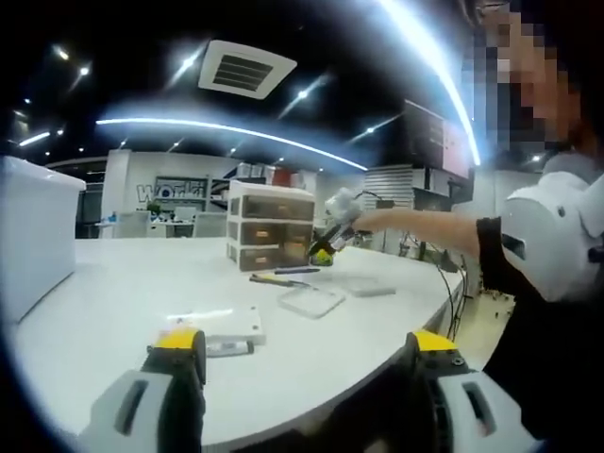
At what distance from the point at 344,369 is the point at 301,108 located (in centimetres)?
336.1

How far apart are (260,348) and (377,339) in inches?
6.35

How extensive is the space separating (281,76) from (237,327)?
2.386m

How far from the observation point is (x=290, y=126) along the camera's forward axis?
3.367 metres

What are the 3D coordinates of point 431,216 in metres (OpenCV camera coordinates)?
(0.290, -0.053, 0.390)

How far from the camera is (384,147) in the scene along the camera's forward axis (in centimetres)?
382.7

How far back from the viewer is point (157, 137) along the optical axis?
10.484ft

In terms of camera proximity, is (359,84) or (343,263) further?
(359,84)

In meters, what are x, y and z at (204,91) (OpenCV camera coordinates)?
(-1.474, -2.162, 2.003)

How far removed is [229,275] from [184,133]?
4546mm

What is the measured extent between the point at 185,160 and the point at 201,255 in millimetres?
5088

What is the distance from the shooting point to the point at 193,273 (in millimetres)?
452

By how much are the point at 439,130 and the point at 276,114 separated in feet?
9.473

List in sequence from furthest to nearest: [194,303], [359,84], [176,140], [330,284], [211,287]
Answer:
[176,140], [359,84], [330,284], [211,287], [194,303]

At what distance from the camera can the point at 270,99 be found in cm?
244.8

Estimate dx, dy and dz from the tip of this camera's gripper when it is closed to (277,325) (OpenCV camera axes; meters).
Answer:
(-0.039, 0.077, 0.151)

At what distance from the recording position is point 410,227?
0.423 m

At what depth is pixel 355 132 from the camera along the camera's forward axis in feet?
11.089

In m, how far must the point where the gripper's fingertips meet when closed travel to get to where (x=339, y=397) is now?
0.110

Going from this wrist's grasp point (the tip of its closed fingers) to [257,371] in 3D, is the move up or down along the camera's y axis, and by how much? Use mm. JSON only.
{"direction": "down", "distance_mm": 87}

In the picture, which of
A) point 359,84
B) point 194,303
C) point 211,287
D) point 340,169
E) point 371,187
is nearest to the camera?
point 194,303

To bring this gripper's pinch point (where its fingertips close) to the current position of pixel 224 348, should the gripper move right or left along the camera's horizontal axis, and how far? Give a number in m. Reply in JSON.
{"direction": "left", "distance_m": 0.090}

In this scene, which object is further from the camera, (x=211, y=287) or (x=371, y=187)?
(x=371, y=187)

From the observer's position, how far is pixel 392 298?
15.71 inches

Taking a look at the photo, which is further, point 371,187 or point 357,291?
point 371,187

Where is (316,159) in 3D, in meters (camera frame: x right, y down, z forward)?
(0.309, -2.254, 5.314)

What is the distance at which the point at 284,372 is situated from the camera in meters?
0.175
